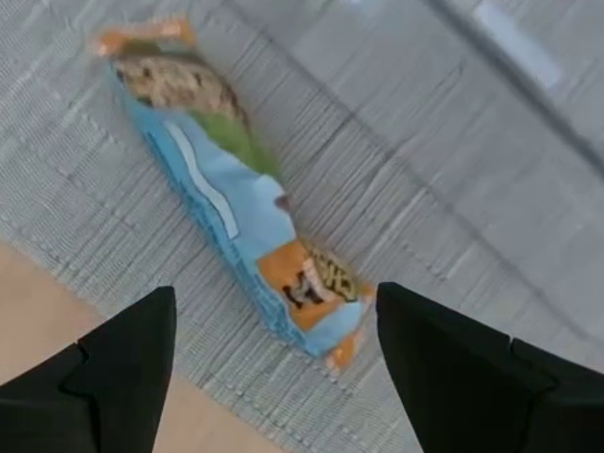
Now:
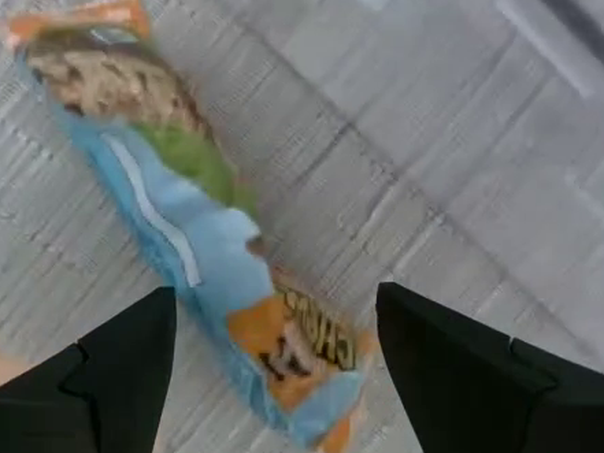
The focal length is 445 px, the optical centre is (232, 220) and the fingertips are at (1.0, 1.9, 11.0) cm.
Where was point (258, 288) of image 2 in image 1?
[284, 234]
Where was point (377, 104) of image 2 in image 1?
[372, 100]
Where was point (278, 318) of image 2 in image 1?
[299, 256]
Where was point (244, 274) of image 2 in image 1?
[273, 225]
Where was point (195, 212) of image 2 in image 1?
[234, 179]
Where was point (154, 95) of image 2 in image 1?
[206, 90]
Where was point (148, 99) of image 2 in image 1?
[202, 93]
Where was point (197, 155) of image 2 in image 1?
[238, 136]
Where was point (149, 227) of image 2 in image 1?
[198, 193]
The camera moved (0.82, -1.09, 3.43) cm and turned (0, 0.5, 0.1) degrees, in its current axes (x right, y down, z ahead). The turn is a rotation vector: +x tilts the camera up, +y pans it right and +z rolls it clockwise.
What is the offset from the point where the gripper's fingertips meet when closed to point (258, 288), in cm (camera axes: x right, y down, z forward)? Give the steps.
In image 1: (284, 234)
Lens distortion: small
With the camera's turn undone = (284, 234) rotated by (0, -0.5, -0.1) degrees = (280, 234)
Disparity in y = 234 - 288 = -54 px
Pixels from centre = 234 - 220 = 14 px
Depth = (focal length * move down - pixels from centre * move ahead) / disparity = (445 * (-1.09) - 14 * 3.43) / (-54) = (-485.05 - 48.02) / (-54) = -533.07 / (-54) = 9.9 cm
Right of the camera = (x - centre x) * depth / focal length = (258 - 232) * 9.9 / 445 = 0.6 cm
Down from the camera = (y - centre y) * depth / focal length = (288 - 220) * 9.9 / 445 = 1.5 cm
From the fingertips = (right, down, depth) - fingertips = (0.6, 1.5, 9.9) - (1.0, 1.9, 11.0) = (-0.4, -0.4, -1.1) cm
Between the fingers? yes
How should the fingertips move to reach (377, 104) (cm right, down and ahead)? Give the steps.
In image 1: (372, 100)
Lens distortion: small
With the camera's turn undone = (372, 100) rotated by (0, -0.5, -0.1) degrees = (368, 100)
Disparity in x = 368 - 377 = -9 px, too small to triangulate
Estimated depth ~ 12.6 cm
Right of the camera = (x - centre x) * depth / focal length = (377 - 232) * 12.6 / 445 = 4.1 cm
Down from the camera = (y - centre y) * depth / focal length = (104 - 220) * 12.6 / 445 = -3.3 cm
From the fingertips = (right, down, depth) - fingertips = (4.1, -3.3, 12.6) - (1.0, 1.9, 11.0) = (3.1, -5.2, 1.6) cm
Between the fingers? no
